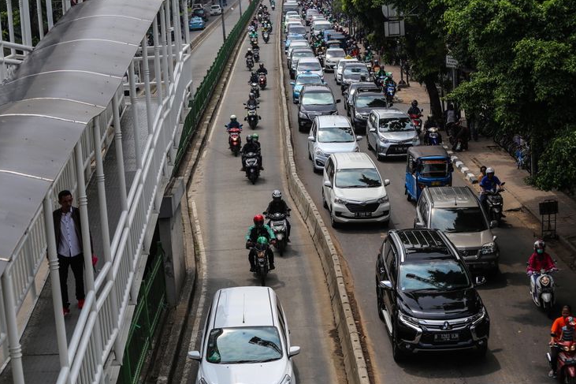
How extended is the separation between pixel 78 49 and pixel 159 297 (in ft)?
25.4

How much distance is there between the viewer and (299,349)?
47.6 ft

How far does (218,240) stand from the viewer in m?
25.2

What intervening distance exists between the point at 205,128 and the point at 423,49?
33.9ft

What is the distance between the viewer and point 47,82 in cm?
974

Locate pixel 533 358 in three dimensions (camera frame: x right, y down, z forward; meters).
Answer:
(4.37, 2.96, 16.54)

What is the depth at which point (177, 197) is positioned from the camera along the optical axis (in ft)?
64.3

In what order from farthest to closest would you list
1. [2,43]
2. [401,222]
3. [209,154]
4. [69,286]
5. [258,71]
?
[258,71]
[209,154]
[401,222]
[2,43]
[69,286]

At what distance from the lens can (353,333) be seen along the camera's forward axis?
16563mm

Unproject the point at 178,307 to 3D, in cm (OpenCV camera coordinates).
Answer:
(-227, 240, 1921)

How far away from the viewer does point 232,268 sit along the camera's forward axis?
22.8m

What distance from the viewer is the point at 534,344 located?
1717cm

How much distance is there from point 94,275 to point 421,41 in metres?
29.6

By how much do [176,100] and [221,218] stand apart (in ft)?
31.4

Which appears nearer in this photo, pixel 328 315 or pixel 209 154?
pixel 328 315

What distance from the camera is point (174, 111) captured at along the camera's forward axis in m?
18.1

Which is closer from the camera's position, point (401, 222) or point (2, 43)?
point (2, 43)

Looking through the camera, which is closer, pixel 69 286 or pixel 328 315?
pixel 69 286

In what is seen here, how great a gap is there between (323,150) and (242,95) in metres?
21.7

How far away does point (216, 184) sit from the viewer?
105ft

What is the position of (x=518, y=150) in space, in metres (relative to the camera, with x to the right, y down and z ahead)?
(7.91, -1.41, 31.96)

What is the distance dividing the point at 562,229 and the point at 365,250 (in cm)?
548

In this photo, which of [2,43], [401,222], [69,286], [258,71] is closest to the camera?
[69,286]
